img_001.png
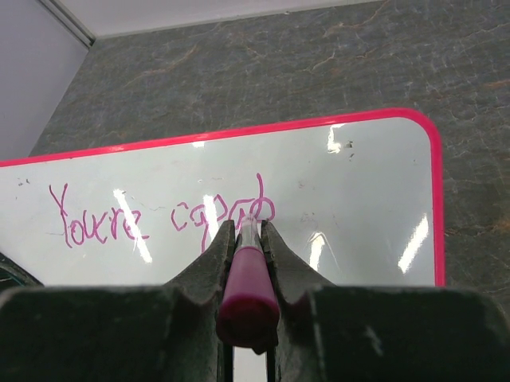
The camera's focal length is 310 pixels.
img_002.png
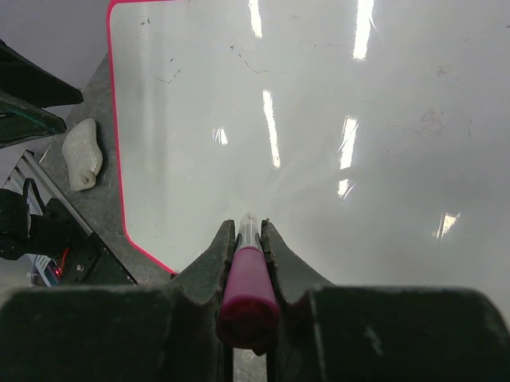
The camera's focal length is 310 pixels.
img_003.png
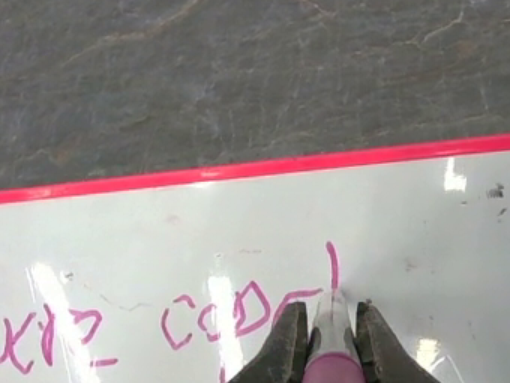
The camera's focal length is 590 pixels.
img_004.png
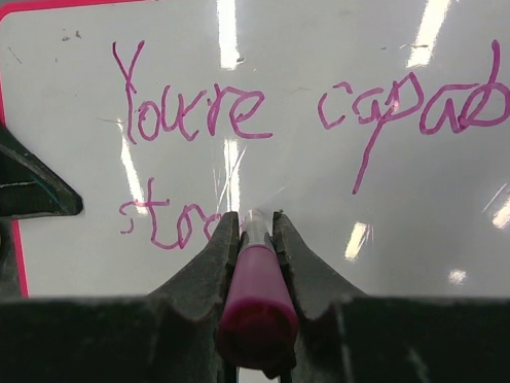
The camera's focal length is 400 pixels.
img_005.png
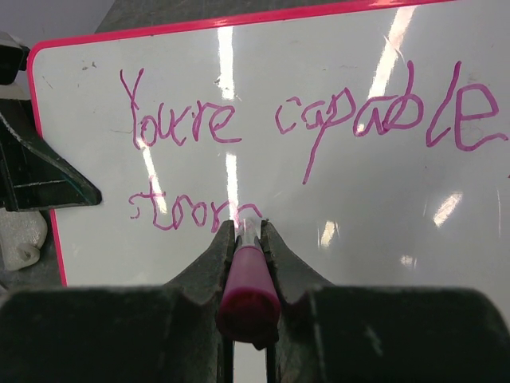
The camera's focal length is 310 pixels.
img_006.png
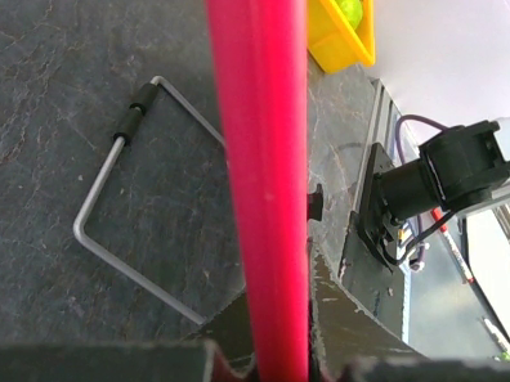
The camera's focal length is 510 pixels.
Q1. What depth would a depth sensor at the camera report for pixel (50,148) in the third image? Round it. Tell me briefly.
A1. Approximately 62cm.

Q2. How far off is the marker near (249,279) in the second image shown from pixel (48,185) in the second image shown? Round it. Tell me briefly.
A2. Close to 68cm.

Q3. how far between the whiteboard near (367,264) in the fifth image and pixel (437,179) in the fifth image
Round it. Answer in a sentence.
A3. That's roughly 7cm.

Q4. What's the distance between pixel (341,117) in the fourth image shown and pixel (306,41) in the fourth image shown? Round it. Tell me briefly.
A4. Somewhere around 4cm.

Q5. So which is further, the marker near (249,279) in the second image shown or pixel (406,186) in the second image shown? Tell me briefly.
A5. pixel (406,186) in the second image shown

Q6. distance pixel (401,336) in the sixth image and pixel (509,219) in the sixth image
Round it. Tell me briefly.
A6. About 92cm, straight-line.

